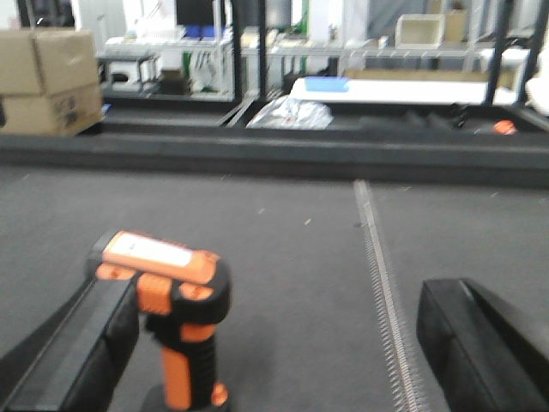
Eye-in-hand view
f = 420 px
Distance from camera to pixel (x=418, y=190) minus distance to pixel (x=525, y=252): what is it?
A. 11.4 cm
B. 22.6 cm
B.
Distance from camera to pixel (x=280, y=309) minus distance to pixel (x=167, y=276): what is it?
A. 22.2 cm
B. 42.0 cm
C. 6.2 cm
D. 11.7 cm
A.
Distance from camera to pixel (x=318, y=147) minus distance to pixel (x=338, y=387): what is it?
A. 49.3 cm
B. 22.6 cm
A.
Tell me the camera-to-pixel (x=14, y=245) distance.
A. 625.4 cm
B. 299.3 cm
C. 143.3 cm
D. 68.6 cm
D.
